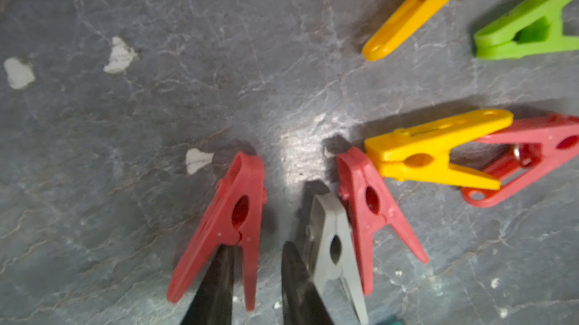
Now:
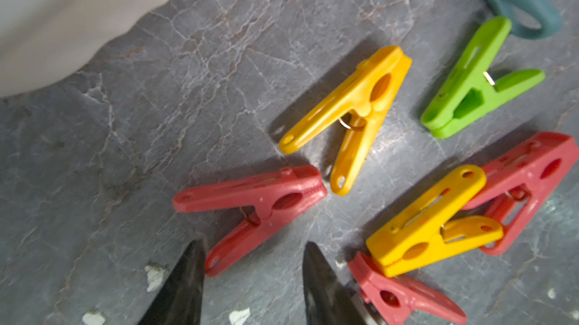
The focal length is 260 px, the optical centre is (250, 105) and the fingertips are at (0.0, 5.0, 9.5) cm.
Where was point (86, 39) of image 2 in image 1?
out of view
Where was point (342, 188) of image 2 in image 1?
[374, 54]
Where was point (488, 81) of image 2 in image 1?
[560, 18]
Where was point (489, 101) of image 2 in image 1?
[551, 40]
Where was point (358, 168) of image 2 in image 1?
[399, 42]
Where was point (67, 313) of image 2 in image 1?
out of view
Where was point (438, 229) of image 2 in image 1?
[449, 150]
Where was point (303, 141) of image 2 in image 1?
out of view
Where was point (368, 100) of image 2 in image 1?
out of view
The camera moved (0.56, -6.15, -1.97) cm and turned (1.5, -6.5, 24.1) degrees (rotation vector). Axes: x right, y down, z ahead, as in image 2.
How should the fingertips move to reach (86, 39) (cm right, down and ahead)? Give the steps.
Same point in image 1: out of view, so can't triangulate
Depth ≈ 8.4 cm
Right of the camera ≈ -5.4 cm
Down from the camera ≈ -2.0 cm
Offset = (right, down, depth) - fingertips = (-5.4, -2.0, 8.4) - (0.0, 5.0, 9.5) = (-5.4, -7.0, -1.1) cm
Would closing now pinch that exact spot? no
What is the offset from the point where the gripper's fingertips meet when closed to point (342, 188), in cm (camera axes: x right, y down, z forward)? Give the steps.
Same point in image 1: (374, 54)
Lens distortion: small
Corrected for the turn = (374, 54) rotated by (-1.5, 6.5, -24.1) degrees = (378, 3)
Shift in y = 3 - 188 = -185 px
Pixels from centre = 3 - 105 = -102 px
Depth = (focal length * move down - pixels from centre * move ahead) / shift = (260 * (-6.15) - (-102) * (-1.97)) / (-185) = (-1599 - 200.94) / (-185) = -1799.94 / (-185) = 9.7 cm
Right of the camera ≈ 3.4 cm
Down from the camera ≈ 2.9 cm
Offset = (right, down, depth) - fingertips = (3.4, 2.9, 9.7) - (0.0, 5.0, 9.5) = (3.4, -2.1, 0.2) cm
Would closing now pinch that exact spot? maybe
